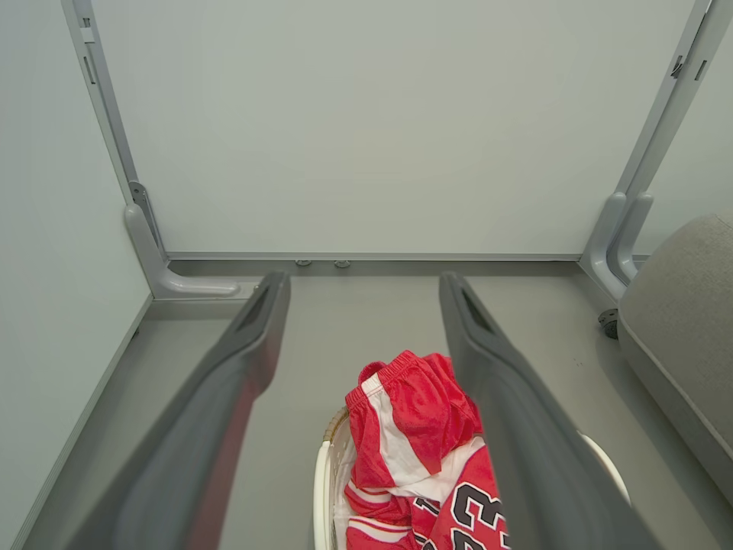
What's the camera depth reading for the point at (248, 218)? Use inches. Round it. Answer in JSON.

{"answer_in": 29}

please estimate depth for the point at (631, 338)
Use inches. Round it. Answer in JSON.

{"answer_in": 25}

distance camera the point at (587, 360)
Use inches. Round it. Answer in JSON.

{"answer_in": 29}

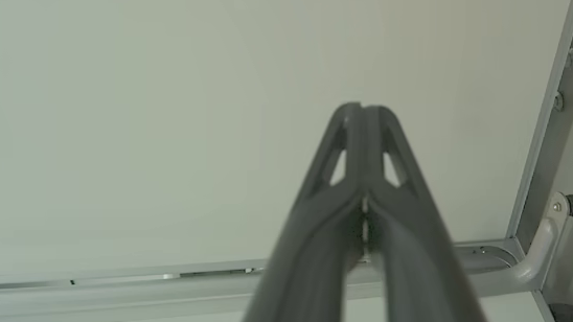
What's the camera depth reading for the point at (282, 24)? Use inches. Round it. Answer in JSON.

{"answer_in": 29}

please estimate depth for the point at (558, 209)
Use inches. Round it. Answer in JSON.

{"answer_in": 32}

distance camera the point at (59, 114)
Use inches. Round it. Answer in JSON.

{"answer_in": 32}

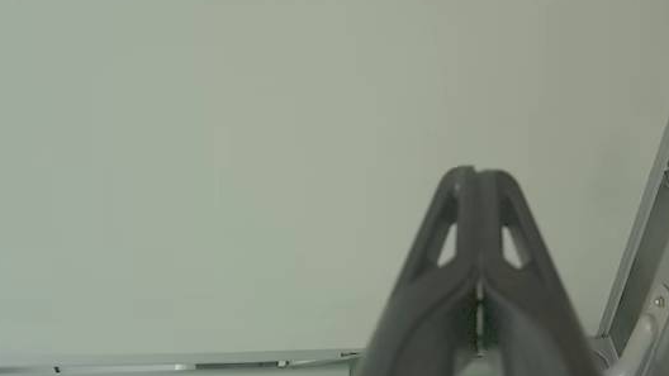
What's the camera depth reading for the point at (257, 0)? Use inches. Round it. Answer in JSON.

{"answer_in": 28}

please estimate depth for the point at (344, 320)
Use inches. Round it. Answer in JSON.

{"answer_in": 39}

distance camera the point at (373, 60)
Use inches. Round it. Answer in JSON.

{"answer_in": 29}

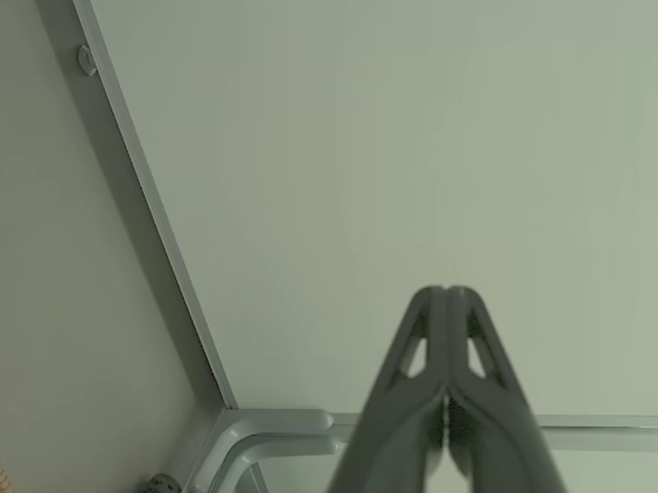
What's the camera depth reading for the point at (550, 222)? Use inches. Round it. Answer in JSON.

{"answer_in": 27}

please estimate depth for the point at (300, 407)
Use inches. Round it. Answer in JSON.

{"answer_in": 38}

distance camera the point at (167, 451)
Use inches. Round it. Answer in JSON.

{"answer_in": 37}

